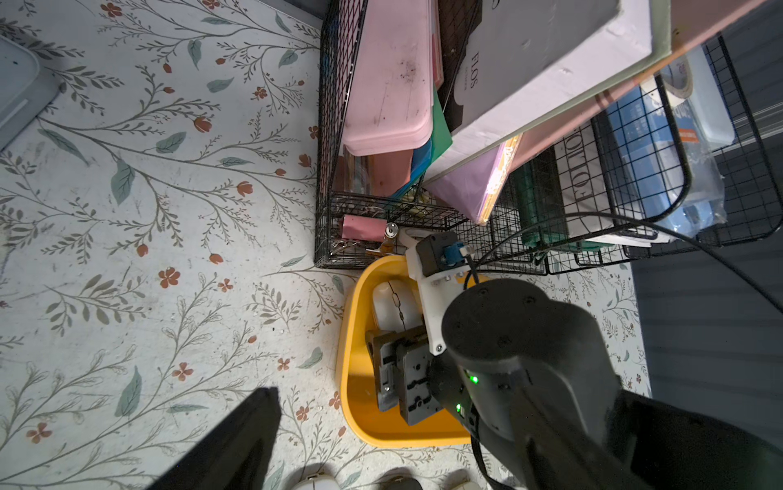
**How far is the white mouse seen at column 395, row 307 beyond where the jaws currently end, along the gripper axis?**
160 mm

